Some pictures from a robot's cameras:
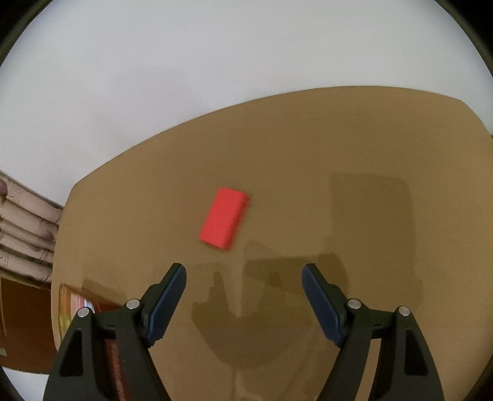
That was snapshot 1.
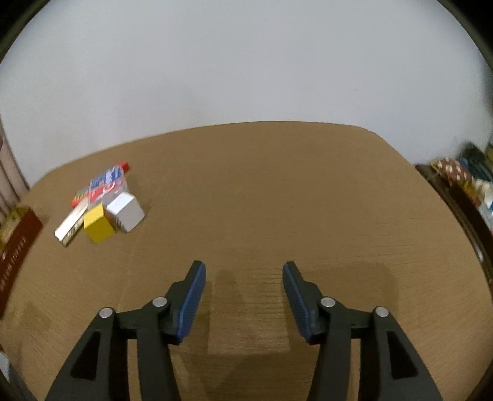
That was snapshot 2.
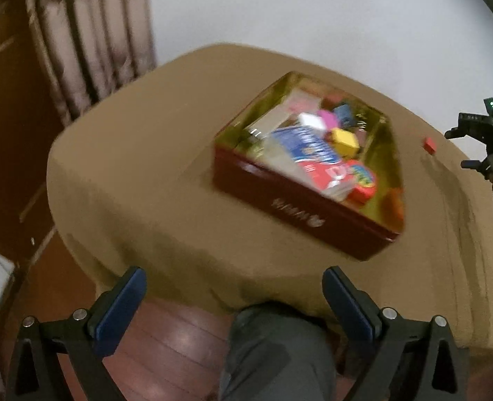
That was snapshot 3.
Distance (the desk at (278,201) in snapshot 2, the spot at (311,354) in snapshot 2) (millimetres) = 195
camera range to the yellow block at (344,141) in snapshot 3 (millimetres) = 219
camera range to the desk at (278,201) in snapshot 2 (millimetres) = 263
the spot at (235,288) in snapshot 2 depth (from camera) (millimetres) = 170
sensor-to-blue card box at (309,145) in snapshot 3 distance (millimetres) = 197
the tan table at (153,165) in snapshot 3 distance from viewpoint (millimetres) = 204
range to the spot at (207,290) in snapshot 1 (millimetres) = 236
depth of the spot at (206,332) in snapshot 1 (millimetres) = 211
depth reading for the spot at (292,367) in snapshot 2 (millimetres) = 106
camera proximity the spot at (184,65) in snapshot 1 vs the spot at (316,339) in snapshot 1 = spot at (316,339) in snapshot 1
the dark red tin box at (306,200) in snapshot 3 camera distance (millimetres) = 149
